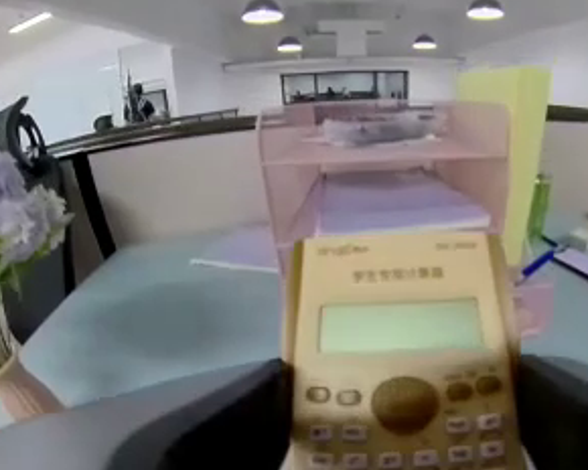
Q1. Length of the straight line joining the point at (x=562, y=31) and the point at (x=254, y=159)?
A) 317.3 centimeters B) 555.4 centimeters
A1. B

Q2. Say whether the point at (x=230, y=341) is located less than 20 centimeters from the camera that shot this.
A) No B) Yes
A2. A

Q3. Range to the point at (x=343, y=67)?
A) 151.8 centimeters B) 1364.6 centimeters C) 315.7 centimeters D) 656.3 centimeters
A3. D

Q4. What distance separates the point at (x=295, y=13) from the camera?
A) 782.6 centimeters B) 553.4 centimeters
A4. B

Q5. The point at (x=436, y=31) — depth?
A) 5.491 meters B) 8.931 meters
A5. A

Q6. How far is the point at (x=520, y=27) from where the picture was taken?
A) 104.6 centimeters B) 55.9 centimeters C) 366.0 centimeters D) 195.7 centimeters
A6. C

